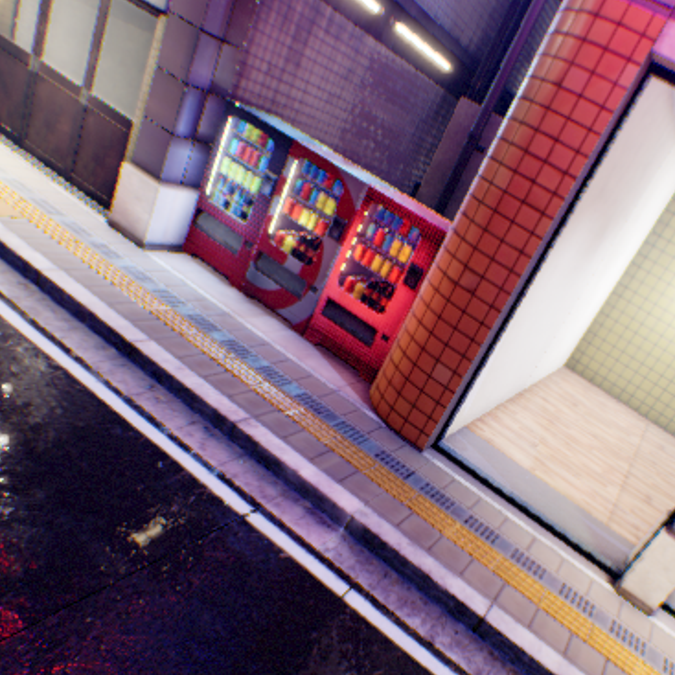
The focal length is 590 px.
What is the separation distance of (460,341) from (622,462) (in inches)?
185

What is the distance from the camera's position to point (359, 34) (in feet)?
31.3

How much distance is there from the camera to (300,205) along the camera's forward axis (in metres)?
7.90

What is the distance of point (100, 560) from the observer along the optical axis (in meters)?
3.88

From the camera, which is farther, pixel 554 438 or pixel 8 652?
pixel 554 438

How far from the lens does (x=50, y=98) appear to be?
930 centimetres

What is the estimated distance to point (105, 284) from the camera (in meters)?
7.00

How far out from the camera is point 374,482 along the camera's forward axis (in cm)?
545

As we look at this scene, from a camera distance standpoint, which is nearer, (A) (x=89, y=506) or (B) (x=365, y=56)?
(A) (x=89, y=506)

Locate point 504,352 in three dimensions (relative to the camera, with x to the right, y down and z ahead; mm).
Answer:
(2042, 196, 6927)

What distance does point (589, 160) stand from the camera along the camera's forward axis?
17.2ft

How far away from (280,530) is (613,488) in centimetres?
525

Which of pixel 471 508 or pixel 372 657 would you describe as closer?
pixel 372 657

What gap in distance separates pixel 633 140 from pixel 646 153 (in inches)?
43.1

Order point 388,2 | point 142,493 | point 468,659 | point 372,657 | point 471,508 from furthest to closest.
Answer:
point 388,2
point 471,508
point 142,493
point 468,659
point 372,657

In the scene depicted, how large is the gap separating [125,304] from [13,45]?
4.98m

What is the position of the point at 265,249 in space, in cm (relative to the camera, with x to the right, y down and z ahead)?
(-84, -106, 801)

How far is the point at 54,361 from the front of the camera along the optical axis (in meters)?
5.70

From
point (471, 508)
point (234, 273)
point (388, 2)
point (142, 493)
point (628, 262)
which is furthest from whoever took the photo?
point (628, 262)

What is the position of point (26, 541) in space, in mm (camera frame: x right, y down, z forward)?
(-1872, 1285, 3831)

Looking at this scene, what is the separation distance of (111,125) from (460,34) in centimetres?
659

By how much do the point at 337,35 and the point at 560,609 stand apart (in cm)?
824

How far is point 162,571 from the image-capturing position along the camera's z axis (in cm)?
396
